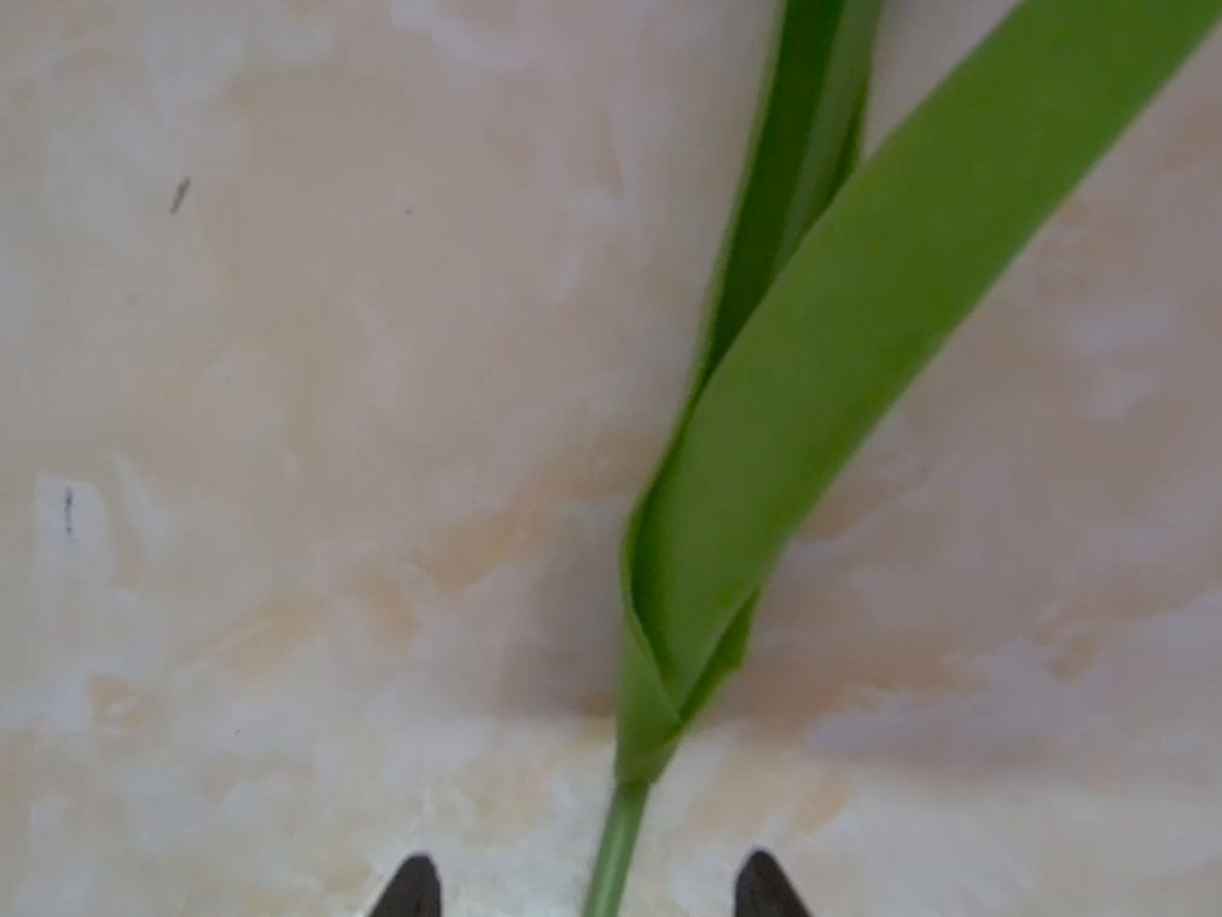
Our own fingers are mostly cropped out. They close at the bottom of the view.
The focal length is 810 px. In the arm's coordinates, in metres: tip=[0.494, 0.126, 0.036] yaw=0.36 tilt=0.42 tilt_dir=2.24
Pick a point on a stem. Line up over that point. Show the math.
Stem: pixel (624, 816)
Where the gripper would land: (594, 803)
Error right in the picture ≈ 0.005 m
Error up in the picture ≈ -0.001 m
Picture right, in the arm's axes = (cos(yaw), sin(yaw)) = (cos(0.36), sin(0.36)) = (0.936, 0.352)
Picture up, in the arm's axes = (-sin(yaw), cos(yaw)) = (-0.352, 0.936)
Move = error right · picture right + error up · picture up = 0.005 · (0.936, 0.352) + (-0.001) · (-0.352, 0.936) = (0.005, 0.001) m
Target = tip + move = (0.494, 0.126) + (0.005, 0.001) = (0.499, 0.127) m
Length of the move = √(0.005² + 0.001²) = 0.005 m
Lined up to begin with (within 0.02 m)? 0.005 < 0.02, so yes
